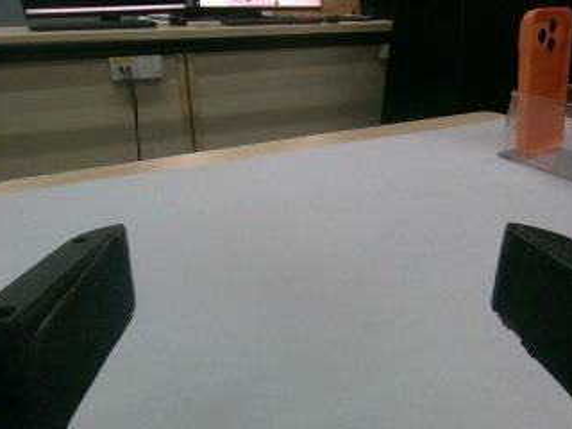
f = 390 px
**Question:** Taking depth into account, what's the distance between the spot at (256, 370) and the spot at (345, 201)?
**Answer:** approximately 19.5 centimeters

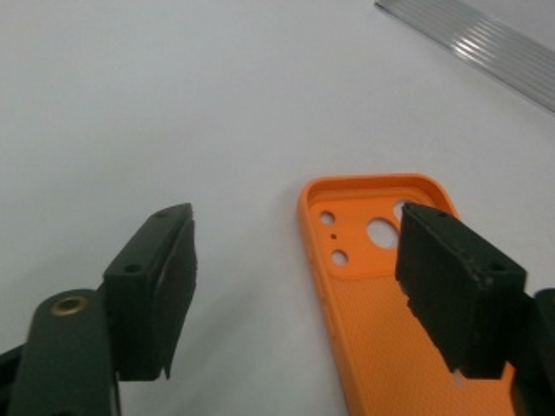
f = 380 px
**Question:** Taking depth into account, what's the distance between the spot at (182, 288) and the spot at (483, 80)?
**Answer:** approximately 28.9 centimeters

